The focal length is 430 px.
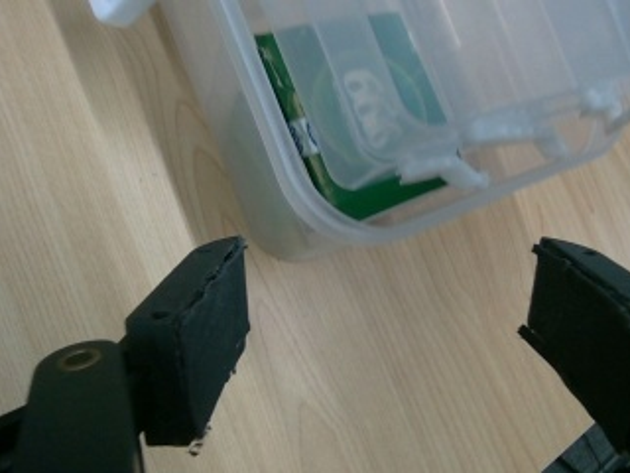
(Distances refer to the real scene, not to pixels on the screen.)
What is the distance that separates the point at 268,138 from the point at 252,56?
0.03 meters

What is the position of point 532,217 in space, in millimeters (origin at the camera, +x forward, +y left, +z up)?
(313, -166, 14)

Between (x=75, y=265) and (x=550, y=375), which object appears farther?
(x=550, y=375)

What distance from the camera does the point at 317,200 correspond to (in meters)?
0.15

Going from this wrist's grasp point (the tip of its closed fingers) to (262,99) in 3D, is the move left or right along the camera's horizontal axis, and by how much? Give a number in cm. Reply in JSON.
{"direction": "left", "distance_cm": 3.6}

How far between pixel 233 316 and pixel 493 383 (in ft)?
0.78

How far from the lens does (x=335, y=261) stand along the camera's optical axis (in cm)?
25.1

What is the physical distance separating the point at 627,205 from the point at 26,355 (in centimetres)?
43.8

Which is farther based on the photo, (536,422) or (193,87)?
(536,422)

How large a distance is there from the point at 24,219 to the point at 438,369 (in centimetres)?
23.3

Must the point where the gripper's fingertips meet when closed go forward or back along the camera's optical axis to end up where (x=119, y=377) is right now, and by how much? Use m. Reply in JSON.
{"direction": "back", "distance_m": 0.049}

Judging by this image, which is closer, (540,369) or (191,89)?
(191,89)

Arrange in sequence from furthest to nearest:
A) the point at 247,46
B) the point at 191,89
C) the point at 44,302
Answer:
the point at 191,89, the point at 44,302, the point at 247,46

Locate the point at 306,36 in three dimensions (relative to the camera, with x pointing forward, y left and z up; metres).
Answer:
(0.176, 0.003, 0.082)

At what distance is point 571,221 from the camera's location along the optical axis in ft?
1.07

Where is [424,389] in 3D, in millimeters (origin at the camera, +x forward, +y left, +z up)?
(254, -67, -93)

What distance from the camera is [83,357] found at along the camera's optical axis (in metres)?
0.07

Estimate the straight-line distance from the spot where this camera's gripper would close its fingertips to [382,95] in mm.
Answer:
97

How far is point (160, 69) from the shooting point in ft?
0.78

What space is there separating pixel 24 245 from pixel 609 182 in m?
0.42

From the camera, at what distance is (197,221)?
0.23 m

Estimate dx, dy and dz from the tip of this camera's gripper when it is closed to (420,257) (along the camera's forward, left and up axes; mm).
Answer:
(161, -50, -7)

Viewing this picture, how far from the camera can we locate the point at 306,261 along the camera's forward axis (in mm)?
239

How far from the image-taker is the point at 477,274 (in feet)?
0.93

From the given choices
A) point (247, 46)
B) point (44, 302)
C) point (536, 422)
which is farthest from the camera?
point (536, 422)

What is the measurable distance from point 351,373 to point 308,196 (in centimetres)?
13.2

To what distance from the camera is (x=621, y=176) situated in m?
0.36
